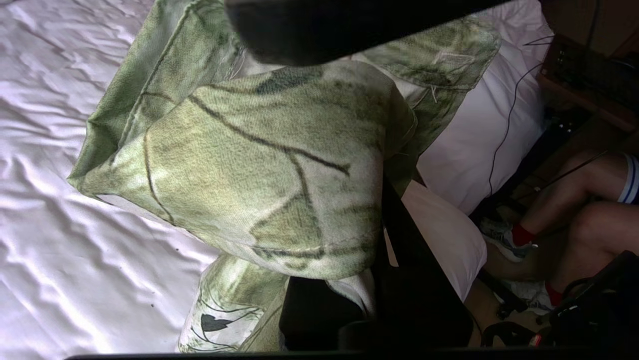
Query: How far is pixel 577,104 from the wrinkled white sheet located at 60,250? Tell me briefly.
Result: Best guess: 1.044 metres.
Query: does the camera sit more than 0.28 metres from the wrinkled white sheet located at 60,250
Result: Yep.
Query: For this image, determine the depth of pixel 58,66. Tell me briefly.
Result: Its depth is about 0.573 metres.
